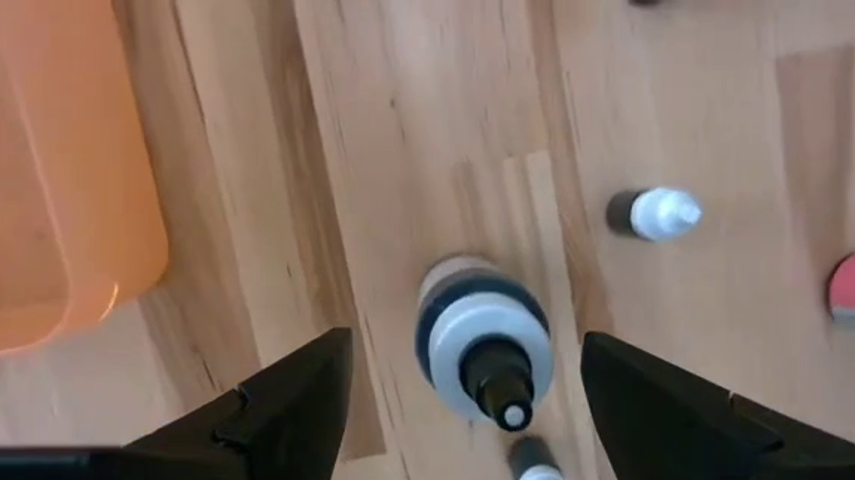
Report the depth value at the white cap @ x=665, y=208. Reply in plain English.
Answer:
Depth: 15.8 centimetres.
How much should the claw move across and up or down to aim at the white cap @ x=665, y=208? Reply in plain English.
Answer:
Correction is 6.6 centimetres right and 2.1 centimetres up.
